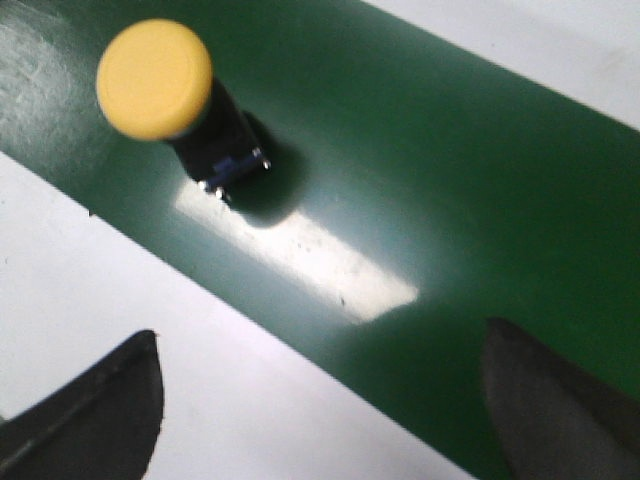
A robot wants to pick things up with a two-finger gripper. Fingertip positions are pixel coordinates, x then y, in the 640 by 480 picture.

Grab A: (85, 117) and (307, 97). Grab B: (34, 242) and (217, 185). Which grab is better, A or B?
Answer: A

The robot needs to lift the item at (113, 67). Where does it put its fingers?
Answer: [[133, 178], [250, 51]]

